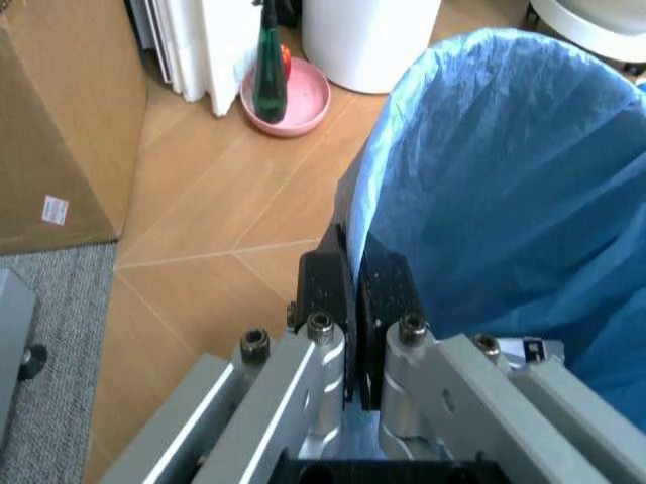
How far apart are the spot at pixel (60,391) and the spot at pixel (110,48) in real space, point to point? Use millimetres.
419 mm
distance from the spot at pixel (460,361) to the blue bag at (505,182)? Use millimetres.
171 mm
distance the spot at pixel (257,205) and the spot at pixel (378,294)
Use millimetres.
557 mm
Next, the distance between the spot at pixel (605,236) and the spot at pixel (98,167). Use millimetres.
606 mm
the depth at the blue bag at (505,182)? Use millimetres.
209 mm
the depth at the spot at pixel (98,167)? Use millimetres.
501 mm
